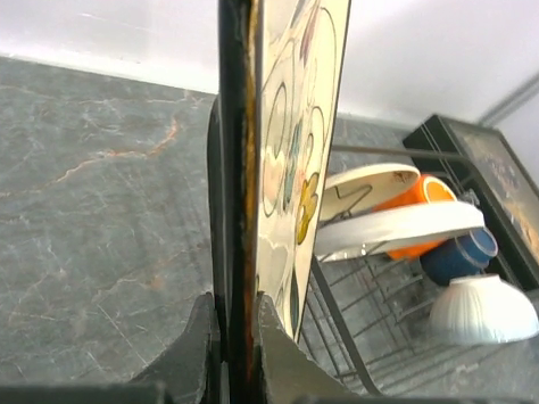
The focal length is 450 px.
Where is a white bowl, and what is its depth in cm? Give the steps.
Position in the image: (479, 310)
Endpoints: (484, 275), (484, 343)
Span in the image = 343 - 275 = 68 px
True span ~ 7.9 cm
Depth = focal length * true span / span in the image = 450 * 7.9 / 68 = 52.3 cm
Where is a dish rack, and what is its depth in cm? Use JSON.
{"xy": [365, 329], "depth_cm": 52.6}
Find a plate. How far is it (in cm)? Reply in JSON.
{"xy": [359, 189], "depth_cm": 51.4}
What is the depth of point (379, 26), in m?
0.640
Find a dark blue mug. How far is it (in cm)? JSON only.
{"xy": [466, 255], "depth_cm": 56.5}
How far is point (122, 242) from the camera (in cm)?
41.8
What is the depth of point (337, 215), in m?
0.567
